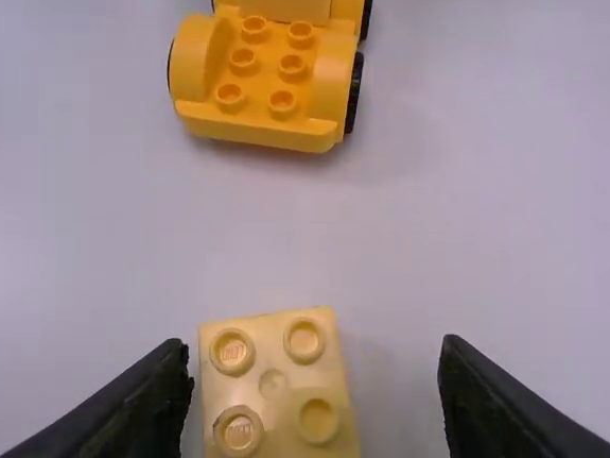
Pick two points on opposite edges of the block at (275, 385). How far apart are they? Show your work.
Actual size ≈ 3.1 cm
Edges: (202, 389), (345, 382)
Apparent size = √((345 − 202)² + (389 − 382)²) = 143 px
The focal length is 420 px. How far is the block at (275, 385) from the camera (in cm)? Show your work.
Distance = focal length × actual size ÷ apparent size = 420 × 3.1 ÷ 143 = 9.1 cm
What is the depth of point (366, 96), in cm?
15.9
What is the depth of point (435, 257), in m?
0.127
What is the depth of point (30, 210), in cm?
13.2
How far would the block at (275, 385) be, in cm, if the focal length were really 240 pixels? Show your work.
Distance = focal length × actual size ÷ apparent size = 240 × 3.1 ÷ 143 = 5.2 cm
